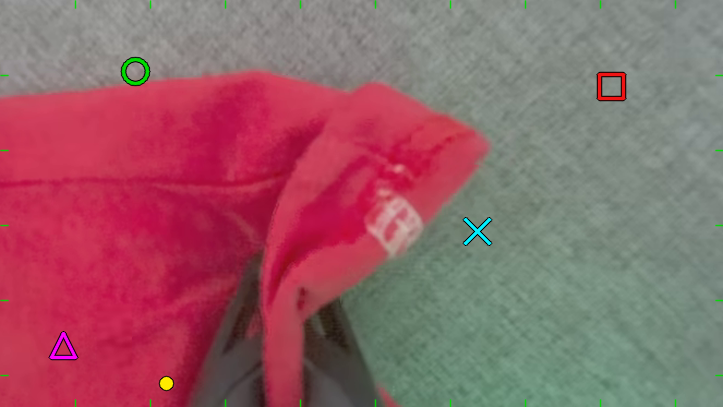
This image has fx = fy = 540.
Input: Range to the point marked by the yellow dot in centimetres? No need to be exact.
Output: 8 centimetres.
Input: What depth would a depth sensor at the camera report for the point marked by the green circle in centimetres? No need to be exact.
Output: 9 centimetres.
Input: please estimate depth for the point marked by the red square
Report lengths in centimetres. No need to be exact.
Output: 10 centimetres.
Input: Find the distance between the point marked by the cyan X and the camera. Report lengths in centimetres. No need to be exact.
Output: 9 centimetres.
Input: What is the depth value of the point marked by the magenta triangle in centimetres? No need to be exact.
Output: 8 centimetres.
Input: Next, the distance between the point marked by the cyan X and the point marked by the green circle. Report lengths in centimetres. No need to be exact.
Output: 6 centimetres.
